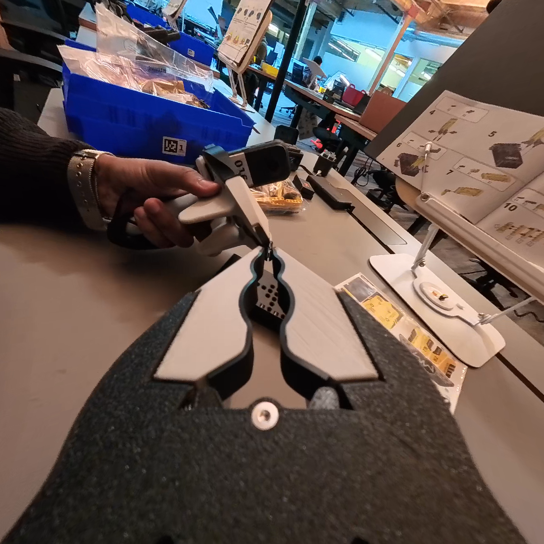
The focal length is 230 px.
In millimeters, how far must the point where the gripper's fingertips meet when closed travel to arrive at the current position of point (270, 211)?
295

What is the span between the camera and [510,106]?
29.0 cm

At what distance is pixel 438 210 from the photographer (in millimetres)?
307

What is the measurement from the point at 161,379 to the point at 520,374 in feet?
1.67

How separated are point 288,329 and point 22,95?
122.1cm

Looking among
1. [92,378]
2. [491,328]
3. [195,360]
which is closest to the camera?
[195,360]

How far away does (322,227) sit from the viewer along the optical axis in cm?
46.8

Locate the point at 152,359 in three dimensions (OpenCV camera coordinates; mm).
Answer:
(-36, 26, 69)

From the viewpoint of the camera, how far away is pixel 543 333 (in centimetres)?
207.4

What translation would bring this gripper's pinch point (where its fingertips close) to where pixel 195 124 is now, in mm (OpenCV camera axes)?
(-133, -243, 247)

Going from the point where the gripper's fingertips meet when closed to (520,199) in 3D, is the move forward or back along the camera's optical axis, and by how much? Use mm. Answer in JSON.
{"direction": "forward", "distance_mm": 114}

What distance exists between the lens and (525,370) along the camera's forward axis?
0.36 meters

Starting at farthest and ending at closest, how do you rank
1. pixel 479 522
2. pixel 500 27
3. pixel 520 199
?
pixel 500 27 > pixel 520 199 > pixel 479 522

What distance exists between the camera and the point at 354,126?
1.89 metres

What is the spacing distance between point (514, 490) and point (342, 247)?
349 millimetres

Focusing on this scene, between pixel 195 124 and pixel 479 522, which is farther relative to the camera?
pixel 195 124

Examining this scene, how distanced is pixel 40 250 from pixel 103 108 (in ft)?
0.79

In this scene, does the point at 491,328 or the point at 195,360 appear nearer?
the point at 195,360

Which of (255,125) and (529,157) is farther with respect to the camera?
(255,125)

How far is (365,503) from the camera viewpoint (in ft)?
0.13

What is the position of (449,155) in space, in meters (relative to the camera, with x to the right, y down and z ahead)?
(0.251, -0.165, 0.322)

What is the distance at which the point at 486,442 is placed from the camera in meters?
0.24

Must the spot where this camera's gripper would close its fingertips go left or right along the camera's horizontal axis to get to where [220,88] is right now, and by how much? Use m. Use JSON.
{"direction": "left", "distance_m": 0.298}

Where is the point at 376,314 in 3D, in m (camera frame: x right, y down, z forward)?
(0.151, 0.061, 0.329)

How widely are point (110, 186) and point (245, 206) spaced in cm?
14.5

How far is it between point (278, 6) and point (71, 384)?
749.3 centimetres

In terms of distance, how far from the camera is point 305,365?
6.8 centimetres
